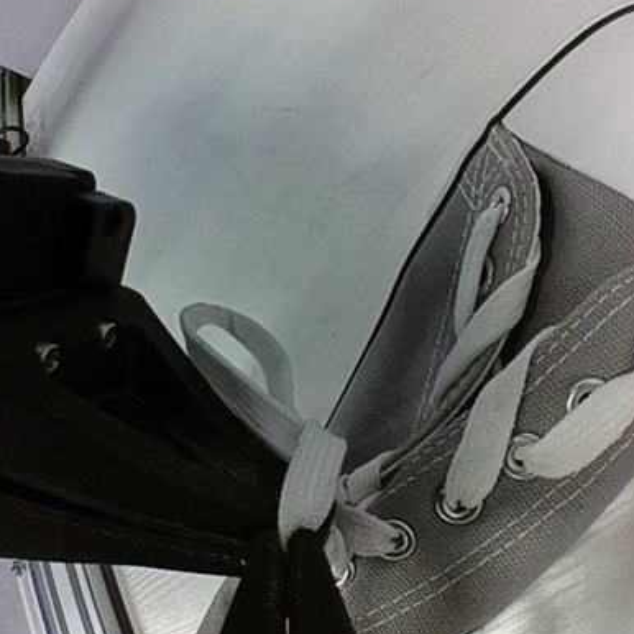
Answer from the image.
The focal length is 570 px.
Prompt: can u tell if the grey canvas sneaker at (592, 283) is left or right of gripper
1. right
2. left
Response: 1

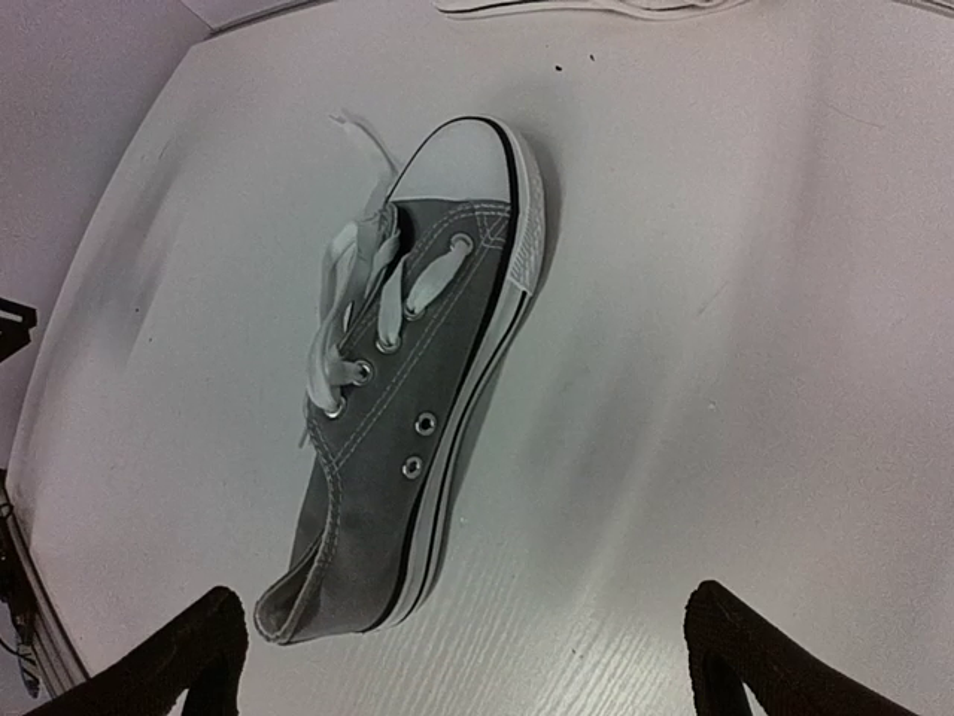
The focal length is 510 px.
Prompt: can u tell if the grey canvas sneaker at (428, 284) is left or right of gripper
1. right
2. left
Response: 2

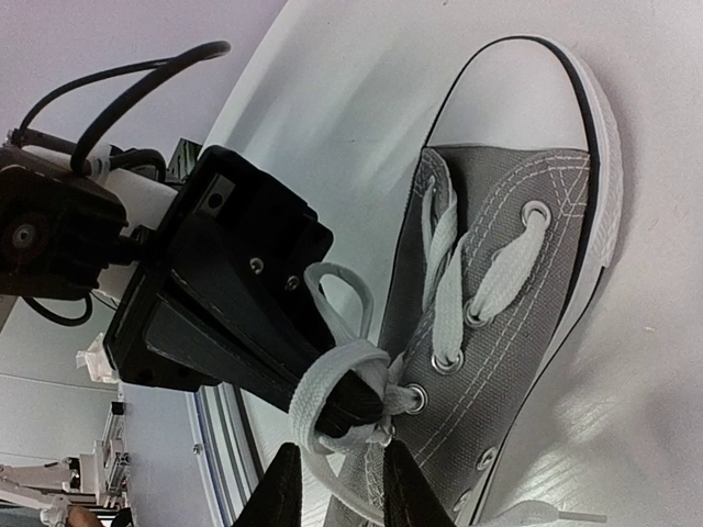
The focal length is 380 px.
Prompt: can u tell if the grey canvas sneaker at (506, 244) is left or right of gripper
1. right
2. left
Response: 1

